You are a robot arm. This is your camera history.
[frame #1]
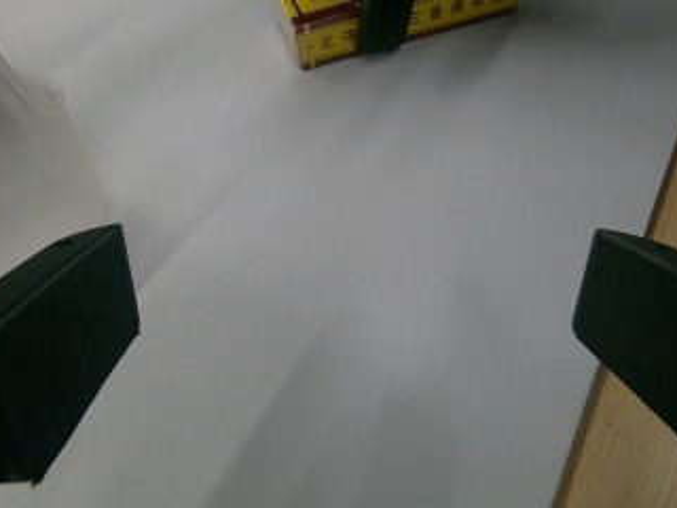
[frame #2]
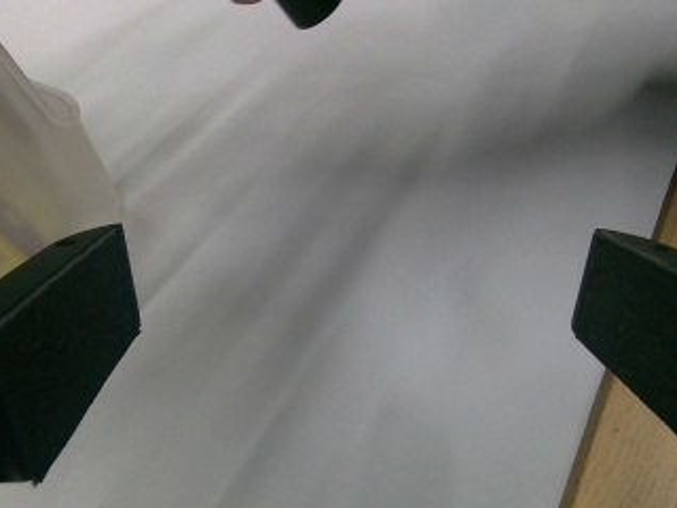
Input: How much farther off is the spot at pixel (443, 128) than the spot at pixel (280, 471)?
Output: Roughly 8.2 cm farther from the camera.
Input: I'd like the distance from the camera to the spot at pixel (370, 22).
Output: 27.6 cm.
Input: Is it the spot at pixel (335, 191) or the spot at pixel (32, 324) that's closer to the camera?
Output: Pretty sure it's the spot at pixel (32, 324).
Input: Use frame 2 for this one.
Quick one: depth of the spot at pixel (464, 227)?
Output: About 17.5 cm.
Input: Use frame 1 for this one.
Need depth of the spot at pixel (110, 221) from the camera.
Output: I'd say 18.9 cm.
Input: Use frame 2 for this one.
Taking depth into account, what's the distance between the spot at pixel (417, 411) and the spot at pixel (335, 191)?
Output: Just about 9.6 cm.
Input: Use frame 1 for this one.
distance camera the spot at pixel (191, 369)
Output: Estimated at 14.6 cm.
